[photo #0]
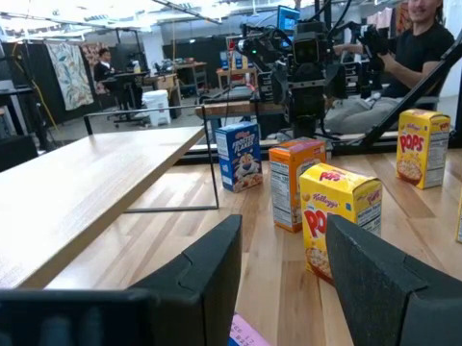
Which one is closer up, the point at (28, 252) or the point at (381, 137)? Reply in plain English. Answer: The point at (28, 252) is in front.
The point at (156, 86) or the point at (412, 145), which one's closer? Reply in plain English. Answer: That's the point at (412, 145).
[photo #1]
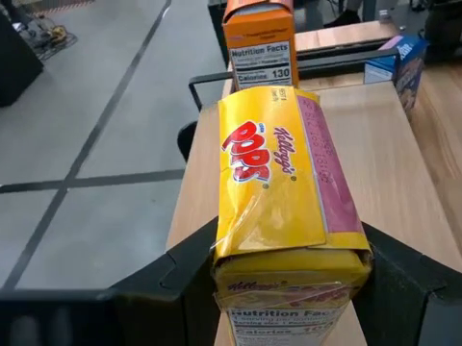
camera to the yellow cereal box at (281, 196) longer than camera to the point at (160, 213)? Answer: No.
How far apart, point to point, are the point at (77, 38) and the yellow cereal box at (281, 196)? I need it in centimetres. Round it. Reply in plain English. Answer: Roughly 422 cm in a straight line.
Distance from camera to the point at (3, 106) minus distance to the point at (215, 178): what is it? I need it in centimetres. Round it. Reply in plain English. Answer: It's 264 cm deeper.
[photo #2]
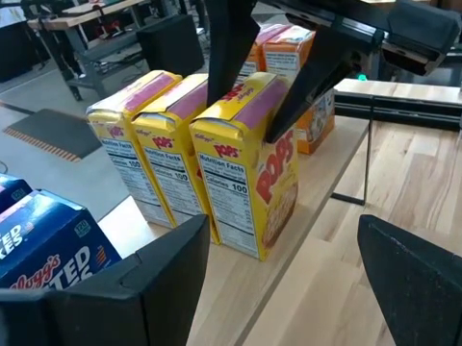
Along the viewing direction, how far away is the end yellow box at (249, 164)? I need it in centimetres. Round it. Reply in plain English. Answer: I'd estimate 19 cm.
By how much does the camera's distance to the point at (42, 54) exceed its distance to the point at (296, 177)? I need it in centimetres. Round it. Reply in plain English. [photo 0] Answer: Approximately 451 cm.
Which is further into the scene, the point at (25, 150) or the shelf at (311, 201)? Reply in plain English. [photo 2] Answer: It would be the point at (25, 150).
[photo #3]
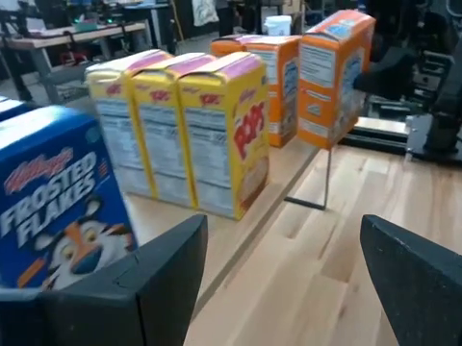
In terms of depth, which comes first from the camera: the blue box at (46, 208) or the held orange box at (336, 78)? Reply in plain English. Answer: Looks like the blue box.
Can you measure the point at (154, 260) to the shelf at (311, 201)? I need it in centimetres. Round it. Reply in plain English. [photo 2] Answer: approx 23 cm
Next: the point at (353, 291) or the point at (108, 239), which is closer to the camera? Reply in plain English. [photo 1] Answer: The point at (353, 291).
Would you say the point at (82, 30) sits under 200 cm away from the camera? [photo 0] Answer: No.
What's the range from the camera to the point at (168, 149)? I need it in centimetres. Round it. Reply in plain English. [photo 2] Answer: 22 cm or so.
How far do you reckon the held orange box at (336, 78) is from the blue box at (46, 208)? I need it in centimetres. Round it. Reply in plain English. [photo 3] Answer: roughly 24 cm
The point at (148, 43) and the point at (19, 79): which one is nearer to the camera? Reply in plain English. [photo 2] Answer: It looks like the point at (148, 43) is nearer.
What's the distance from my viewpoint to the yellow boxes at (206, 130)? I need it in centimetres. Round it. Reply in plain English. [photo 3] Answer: 24 cm or so.
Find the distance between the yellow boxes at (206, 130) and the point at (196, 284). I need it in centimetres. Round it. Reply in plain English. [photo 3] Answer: Best guess: 16 cm.
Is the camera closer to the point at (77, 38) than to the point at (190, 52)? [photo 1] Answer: No.
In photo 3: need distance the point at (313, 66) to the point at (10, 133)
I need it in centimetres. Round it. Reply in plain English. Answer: About 24 cm.
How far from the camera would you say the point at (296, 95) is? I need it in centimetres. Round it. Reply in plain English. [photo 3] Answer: The camera is 39 cm from the point at (296, 95).
